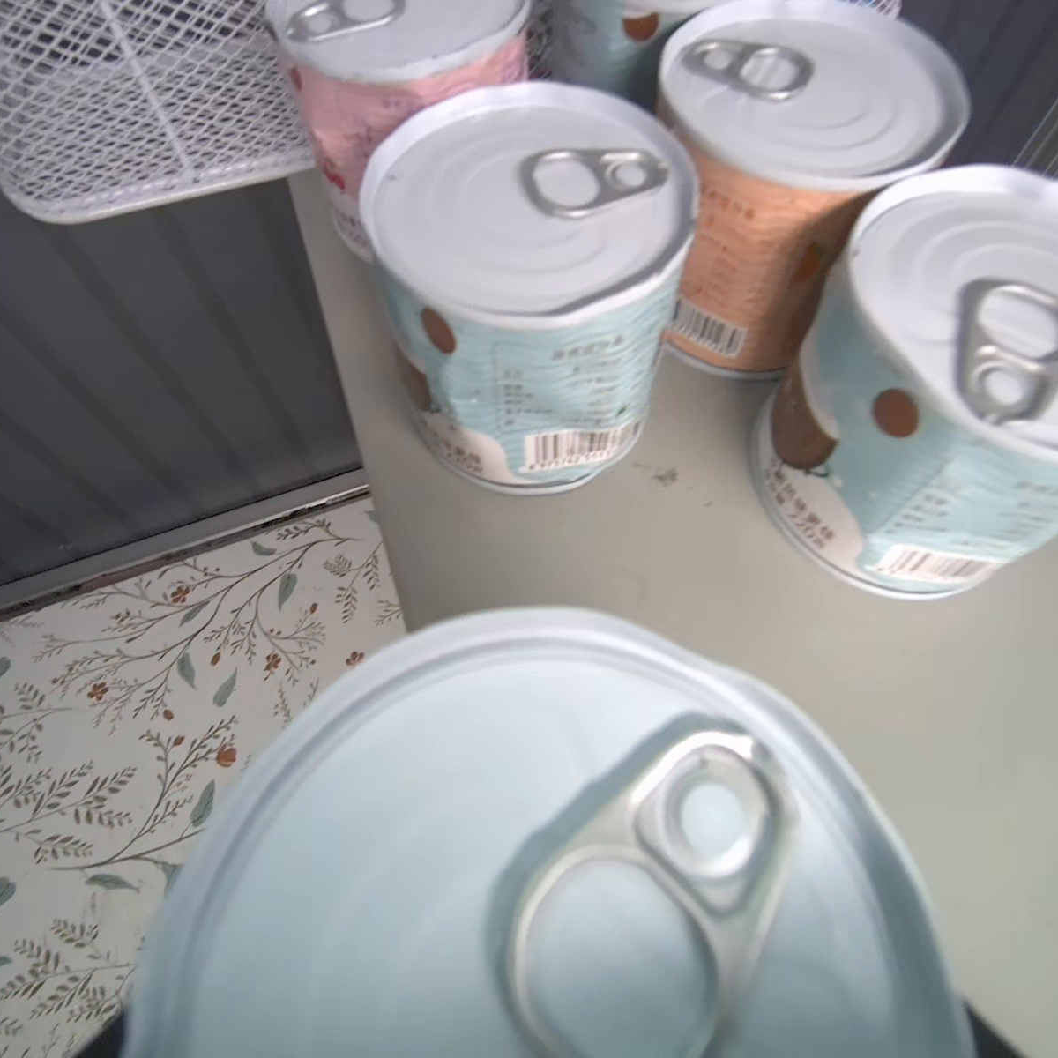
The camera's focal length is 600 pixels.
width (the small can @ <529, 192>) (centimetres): 6
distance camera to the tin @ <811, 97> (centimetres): 15
